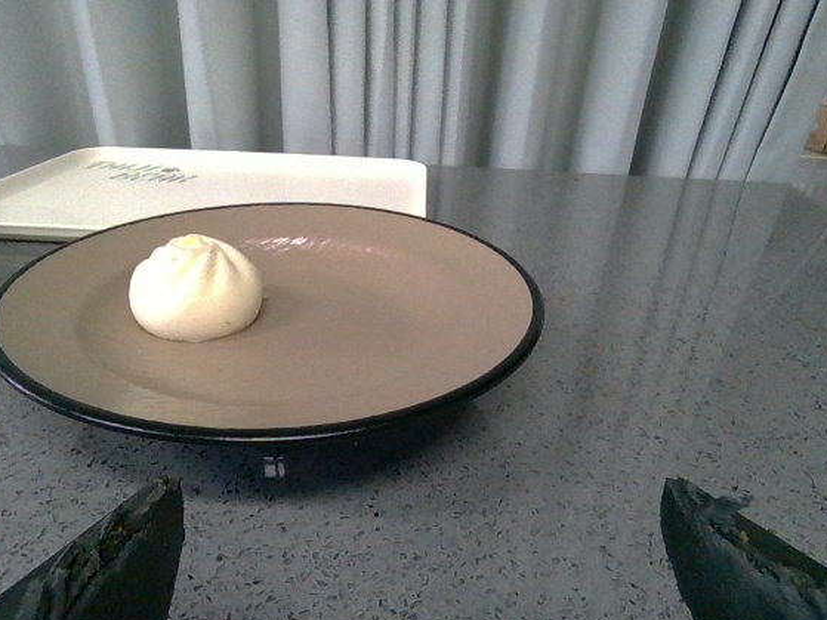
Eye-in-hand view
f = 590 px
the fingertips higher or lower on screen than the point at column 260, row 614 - higher
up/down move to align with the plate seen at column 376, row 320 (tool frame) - 0.05 meters down
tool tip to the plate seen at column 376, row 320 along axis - 0.18 meters
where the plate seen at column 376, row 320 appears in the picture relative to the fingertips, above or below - above
